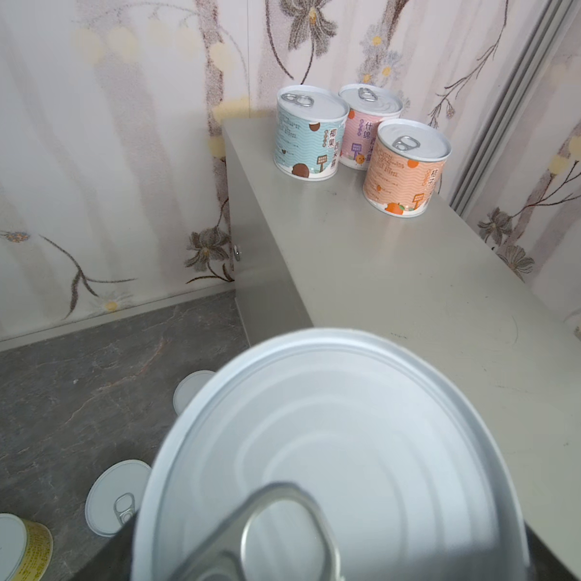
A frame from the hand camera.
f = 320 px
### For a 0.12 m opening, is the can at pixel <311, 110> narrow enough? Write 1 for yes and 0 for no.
1

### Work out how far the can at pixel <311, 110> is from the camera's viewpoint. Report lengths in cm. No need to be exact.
About 32 cm from the camera.

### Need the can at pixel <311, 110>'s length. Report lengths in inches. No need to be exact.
Probably 4 in.

